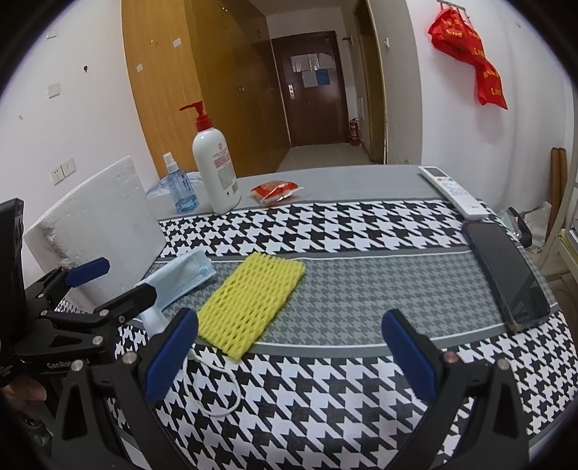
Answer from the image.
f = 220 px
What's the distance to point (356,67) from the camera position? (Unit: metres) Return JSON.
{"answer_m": 2.24}
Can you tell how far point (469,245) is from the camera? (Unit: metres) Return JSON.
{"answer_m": 0.21}
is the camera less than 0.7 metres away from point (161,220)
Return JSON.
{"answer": true}
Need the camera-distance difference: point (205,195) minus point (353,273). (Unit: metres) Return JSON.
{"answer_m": 0.25}
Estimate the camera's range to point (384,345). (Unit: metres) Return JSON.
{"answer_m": 0.15}
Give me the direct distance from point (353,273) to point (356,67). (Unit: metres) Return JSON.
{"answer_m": 3.36}
